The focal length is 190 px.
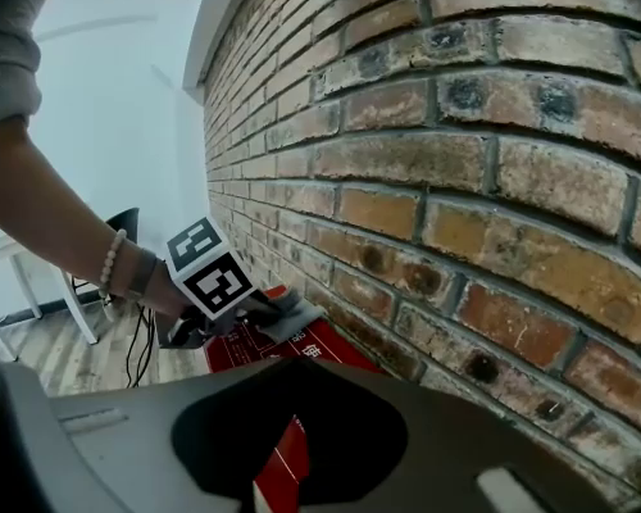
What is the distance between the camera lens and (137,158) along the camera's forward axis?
84.9 cm

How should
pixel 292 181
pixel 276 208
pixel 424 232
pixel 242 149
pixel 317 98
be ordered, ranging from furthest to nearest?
pixel 242 149
pixel 276 208
pixel 292 181
pixel 317 98
pixel 424 232

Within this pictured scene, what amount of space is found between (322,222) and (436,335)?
0.23 metres

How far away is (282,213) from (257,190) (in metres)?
0.15

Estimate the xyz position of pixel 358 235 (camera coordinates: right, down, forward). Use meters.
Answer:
(0.051, -0.028, 0.258)

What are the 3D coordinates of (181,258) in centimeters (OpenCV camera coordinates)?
(-12.9, 0.1, 15.3)

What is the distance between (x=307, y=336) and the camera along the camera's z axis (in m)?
0.28

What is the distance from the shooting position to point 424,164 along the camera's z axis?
6.75 inches

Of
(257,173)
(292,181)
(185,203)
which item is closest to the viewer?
(292,181)

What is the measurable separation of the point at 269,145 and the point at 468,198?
1.309 ft

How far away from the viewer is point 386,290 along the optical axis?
0.781ft

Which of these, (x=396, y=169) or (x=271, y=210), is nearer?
(x=396, y=169)

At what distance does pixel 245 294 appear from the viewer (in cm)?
19.4

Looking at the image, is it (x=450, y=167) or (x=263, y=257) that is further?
(x=263, y=257)

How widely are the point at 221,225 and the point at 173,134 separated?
748mm

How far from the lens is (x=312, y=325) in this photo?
0.31 m

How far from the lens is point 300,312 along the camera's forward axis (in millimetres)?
319

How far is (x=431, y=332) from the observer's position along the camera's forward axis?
0.20 meters

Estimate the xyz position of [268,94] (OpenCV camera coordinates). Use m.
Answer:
(-0.108, -0.369, 0.357)

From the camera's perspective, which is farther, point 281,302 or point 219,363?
point 281,302

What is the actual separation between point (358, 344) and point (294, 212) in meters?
0.27

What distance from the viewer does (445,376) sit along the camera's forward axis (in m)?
0.18

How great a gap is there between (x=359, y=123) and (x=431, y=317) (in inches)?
9.50
